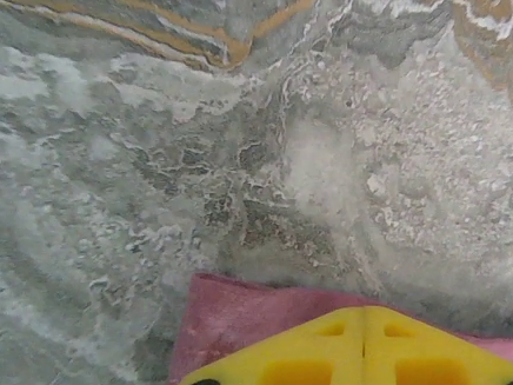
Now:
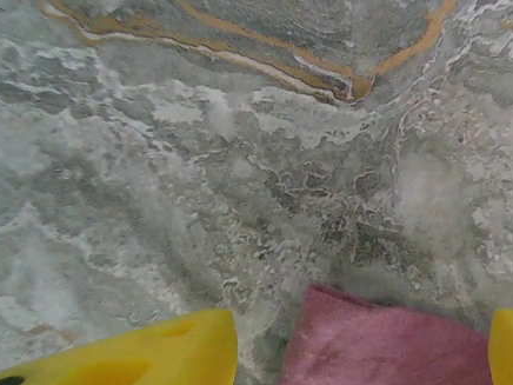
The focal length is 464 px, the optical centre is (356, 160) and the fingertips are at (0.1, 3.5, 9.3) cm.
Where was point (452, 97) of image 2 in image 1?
[337, 59]
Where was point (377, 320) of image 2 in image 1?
[274, 304]
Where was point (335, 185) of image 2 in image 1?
[217, 160]
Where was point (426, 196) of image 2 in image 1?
[317, 165]
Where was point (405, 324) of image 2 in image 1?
[305, 305]
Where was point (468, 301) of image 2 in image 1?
[371, 273]
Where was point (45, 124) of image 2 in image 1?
out of view
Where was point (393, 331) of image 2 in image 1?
[293, 313]
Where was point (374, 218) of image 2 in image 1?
[263, 193]
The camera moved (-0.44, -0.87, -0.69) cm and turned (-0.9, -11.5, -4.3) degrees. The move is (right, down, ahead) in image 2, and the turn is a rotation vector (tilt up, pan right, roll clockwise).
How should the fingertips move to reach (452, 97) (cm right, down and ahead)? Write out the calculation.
In image 1: (337, 59)
Lens distortion: small
Corrected for the turn = (337, 59) rotated by (0.9, 11.5, 4.3) degrees = (439, 52)
Shift in y = 52 - 97 = -45 px
Pixels from centre = 52 - 160 = -108 px
Depth = (focal length * move down - pixels from centre * move ahead) / shift = (464 * (-0.87) - (-108) * (-0.69)) / (-45) = (-403.68 - 74.52) / (-45) = -478.2 / (-45) = 10.6 cm
Right of the camera = (x - centre x) * depth / focal length = (452 - 356) * 10.6 / 464 = 2.2 cm
Down from the camera = (y - centre y) * depth / focal length = (97 - 160) * 10.6 / 464 = -1.4 cm
Offset = (right, down, depth) - fingertips = (2.2, -1.4, 10.6) - (0.1, 3.5, 9.3) = (2.1, -4.9, 1.3) cm
Is that point where the fingertips would close? no
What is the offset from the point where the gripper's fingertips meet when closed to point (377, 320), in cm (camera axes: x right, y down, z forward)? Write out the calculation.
In image 1: (274, 304)
Lens distortion: small
Corrected for the turn = (274, 304) rotated by (0.9, 11.5, 4.3) degrees = (358, 291)
Shift in y = 291 - 320 = -29 px
Pixels from centre = 291 - 160 = 131 px
Depth = (focal length * move down - pixels from centre * move ahead) / shift = (464 * (-0.87) - 131 * (-0.69)) / (-29) = (-403.68 - (-90.39)) / (-29) = -313.29 / (-29) = 10.8 cm
Right of the camera = (x - centre x) * depth / focal length = (377 - 356) * 10.8 / 464 = 0.5 cm
Down from the camera = (y - centre y) * depth / focal length = (320 - 160) * 10.8 / 464 = 3.7 cm
Offset = (right, down, depth) - fingertips = (0.5, 3.7, 10.8) - (0.1, 3.5, 9.3) = (0.4, 0.2, 1.5) cm
Is that point where the fingertips would close? maybe
